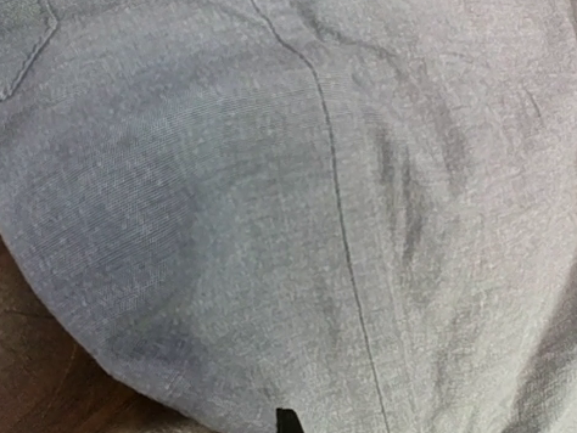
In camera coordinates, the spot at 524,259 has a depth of 150mm.
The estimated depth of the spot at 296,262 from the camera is 110mm.
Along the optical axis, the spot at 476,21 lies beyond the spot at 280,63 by 33mm.
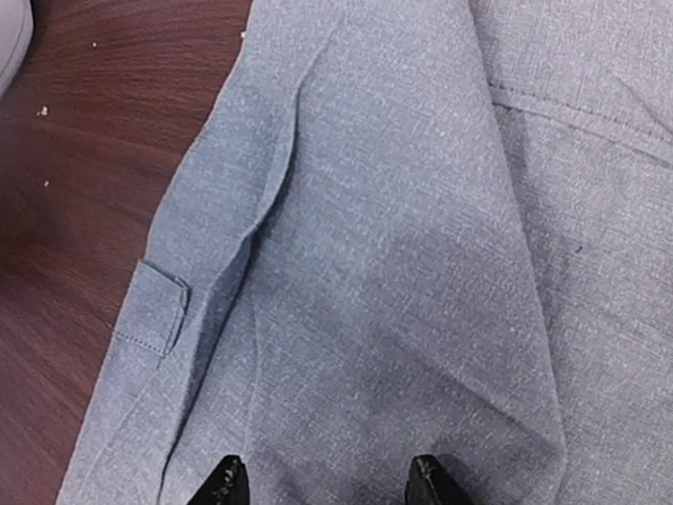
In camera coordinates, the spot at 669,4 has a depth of 99mm.
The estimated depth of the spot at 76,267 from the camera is 162mm.
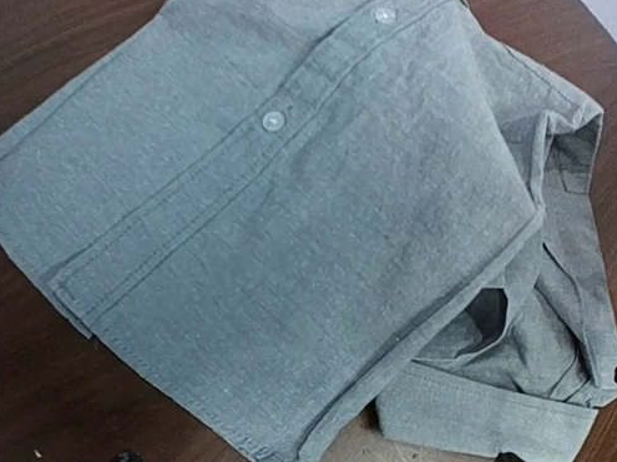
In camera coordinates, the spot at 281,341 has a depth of 199mm.
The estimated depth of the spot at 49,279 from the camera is 182mm.
